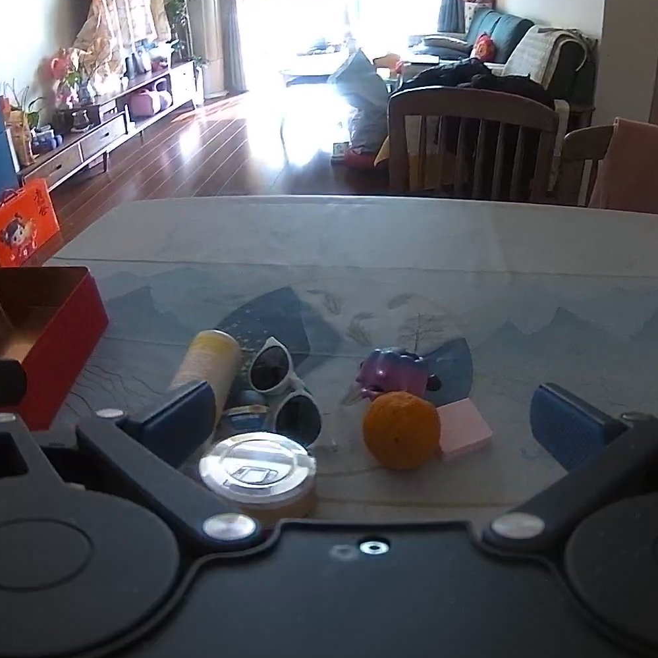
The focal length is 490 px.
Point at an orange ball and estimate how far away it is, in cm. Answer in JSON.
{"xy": [402, 424], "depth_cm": 30.9}
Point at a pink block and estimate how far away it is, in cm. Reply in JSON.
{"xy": [464, 430], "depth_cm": 34.7}
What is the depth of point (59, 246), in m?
2.139
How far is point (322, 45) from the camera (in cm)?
397.1
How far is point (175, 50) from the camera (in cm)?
393.6
